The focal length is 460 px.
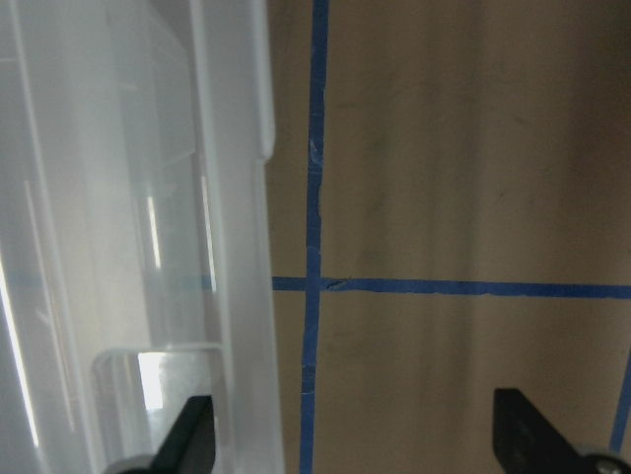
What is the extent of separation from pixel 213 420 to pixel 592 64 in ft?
0.974

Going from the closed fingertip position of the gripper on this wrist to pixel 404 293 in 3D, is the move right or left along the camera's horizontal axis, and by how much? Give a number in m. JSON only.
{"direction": "right", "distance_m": 0.049}

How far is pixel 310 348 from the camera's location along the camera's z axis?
329mm

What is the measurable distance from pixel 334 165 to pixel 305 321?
11.1 cm

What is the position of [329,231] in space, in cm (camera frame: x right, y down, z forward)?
(0.8, -0.4, 30.9)

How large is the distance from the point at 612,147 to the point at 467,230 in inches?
4.16

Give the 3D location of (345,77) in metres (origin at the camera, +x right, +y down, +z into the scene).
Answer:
(0.017, -0.099, 0.285)

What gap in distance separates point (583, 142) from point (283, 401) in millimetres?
272

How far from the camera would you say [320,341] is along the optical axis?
328 millimetres

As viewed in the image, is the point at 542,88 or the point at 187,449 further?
the point at 542,88

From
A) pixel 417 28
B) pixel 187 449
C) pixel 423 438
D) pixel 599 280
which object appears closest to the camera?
pixel 187 449

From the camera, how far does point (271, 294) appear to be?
319 millimetres

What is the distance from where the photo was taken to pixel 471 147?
29.6 centimetres

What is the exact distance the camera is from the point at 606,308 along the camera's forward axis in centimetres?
32.4

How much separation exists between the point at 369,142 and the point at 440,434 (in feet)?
0.738

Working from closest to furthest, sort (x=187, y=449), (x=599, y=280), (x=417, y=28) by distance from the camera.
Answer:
(x=187, y=449) < (x=417, y=28) < (x=599, y=280)

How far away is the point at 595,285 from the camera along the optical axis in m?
0.319

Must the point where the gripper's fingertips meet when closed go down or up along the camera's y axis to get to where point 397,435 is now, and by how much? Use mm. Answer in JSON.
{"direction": "down", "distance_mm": 93}

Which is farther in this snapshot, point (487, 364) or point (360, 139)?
point (487, 364)

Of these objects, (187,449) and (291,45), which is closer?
(187,449)

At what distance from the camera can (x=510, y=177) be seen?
30.1 cm

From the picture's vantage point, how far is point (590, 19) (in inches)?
10.93

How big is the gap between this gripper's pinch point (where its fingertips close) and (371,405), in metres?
0.195

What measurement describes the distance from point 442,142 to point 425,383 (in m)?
0.174

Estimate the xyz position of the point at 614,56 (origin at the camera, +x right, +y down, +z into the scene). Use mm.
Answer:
(185, -112, 283)

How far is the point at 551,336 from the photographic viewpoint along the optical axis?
0.329 metres

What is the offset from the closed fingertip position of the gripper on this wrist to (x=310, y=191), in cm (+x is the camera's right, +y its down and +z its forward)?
(-1.7, -8.8, 14.2)
